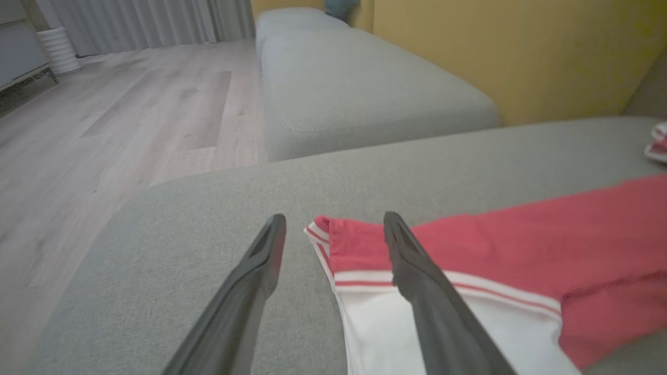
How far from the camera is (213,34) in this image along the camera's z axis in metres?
2.85

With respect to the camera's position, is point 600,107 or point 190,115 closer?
point 600,107

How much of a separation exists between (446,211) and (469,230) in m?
0.05

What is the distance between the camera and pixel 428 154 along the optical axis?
37.2 centimetres

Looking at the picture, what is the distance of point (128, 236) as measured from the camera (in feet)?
0.94

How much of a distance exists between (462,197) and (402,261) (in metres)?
0.24

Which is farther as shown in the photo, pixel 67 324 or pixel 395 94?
pixel 395 94

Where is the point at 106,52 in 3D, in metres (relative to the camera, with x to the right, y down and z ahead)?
(-2.591, -1.668, 2.757)

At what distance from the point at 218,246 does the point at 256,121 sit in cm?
117.5

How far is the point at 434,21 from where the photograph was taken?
862 mm

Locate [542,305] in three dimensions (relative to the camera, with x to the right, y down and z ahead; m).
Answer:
(0.144, 0.074, 0.171)

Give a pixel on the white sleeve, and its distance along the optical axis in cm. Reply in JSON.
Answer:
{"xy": [375, 322], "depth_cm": 17.4}

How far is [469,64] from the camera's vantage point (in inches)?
28.94

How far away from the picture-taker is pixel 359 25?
1.49 metres

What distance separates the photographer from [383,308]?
0.589 ft

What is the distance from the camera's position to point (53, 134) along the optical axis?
128.4 centimetres

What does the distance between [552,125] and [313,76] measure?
548 mm

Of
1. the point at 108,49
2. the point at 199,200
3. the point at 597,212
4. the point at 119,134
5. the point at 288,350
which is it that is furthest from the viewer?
the point at 108,49
